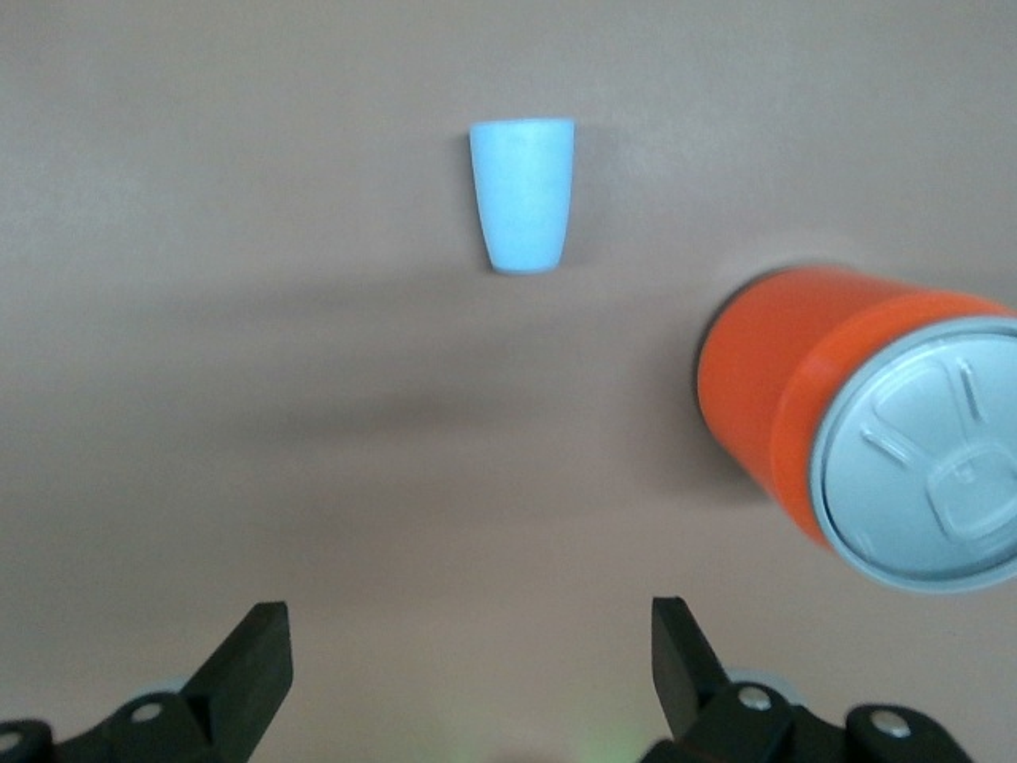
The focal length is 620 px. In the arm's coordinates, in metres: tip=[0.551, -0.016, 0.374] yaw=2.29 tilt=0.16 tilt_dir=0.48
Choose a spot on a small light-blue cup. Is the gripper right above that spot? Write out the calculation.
Small light-blue cup: pixel (520, 154)
Going straight down, the gripper lands at: (510, 337)
Gap right in the picture ≈ 0.010 m
Gap up in the picture ≈ 0.141 m
Picture right, in the arm's axes = (cos(yaw), sin(yaw)) = (cos(2.29), sin(2.29)) = (-0.659, 0.752)
Picture up, in the arm's axes = (-sin(yaw), cos(yaw)) = (-0.752, -0.659)
Move = gap right · picture right + gap up · picture up = 0.010 · (-0.659, 0.752) + 0.141 · (-0.752, -0.659) = (-0.113, -0.085) m
New position = tip + move = (0.551, -0.016) + (-0.113, -0.085) = (0.438, -0.101) m
Distance to move = √((-0.113)² + (-0.085)²) = 0.141 m
Lined up (within 0.02 m)? 0.141 ≥ 0.02, so no
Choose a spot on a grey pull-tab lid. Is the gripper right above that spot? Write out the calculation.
Grey pull-tab lid: pixel (912, 476)
Going straight down, the gripper lands at: (510, 337)
Gap right in the picture ≈ 0.232 m
Gap up in the picture ≈ -0.043 m
Picture right, in the arm's axes = (cos(yaw), sin(yaw)) = (cos(2.29), sin(2.29)) = (-0.659, 0.752)
Picture up, in the arm's axes = (-sin(yaw), cos(yaw)) = (-0.752, -0.659)
Move = gap right · picture right + gap up · picture up = 0.232 · (-0.659, 0.752) + (-0.043) · (-0.752, -0.659) = (-0.121, 0.203) m
New position = tip + move = (0.551, -0.016) + (-0.121, 0.203) = (0.430, 0.187) m
Distance to move = √((-0.121)² + 0.203²) = 0.236 m
Lined up (within 0.02 m)? 0.236 ≥ 0.02, so no
